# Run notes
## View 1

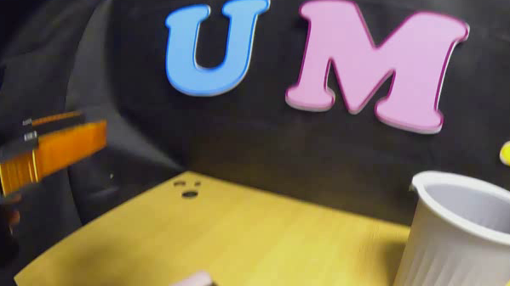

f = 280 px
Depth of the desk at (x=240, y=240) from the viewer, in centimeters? 60.5
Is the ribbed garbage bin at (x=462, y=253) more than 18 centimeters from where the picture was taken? yep
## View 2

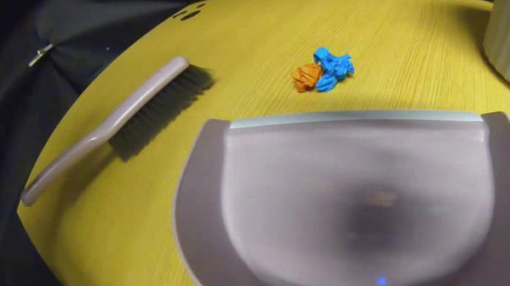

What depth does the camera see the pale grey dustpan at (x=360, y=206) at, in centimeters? 15.7
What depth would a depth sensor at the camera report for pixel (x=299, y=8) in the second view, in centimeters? 43.9
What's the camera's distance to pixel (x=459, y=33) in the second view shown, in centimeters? 27.2
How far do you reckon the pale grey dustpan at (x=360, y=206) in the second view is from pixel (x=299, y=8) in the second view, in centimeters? 43.1
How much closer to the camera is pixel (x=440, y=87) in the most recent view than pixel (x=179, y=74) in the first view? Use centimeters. 62.1
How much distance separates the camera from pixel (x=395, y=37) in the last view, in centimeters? 29.4
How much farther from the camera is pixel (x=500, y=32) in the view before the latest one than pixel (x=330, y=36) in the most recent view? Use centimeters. 7.4
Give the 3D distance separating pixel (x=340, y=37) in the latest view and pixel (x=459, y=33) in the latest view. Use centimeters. 16.4
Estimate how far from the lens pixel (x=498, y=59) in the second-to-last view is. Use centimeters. 42.6
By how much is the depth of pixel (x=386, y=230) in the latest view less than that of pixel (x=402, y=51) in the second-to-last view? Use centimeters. 40.6
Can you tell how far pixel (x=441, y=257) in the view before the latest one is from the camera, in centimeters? 25.7
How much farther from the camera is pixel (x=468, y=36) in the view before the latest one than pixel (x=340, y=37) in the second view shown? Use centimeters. 13.1
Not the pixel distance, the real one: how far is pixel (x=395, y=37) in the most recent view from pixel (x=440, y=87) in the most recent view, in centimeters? 11.9
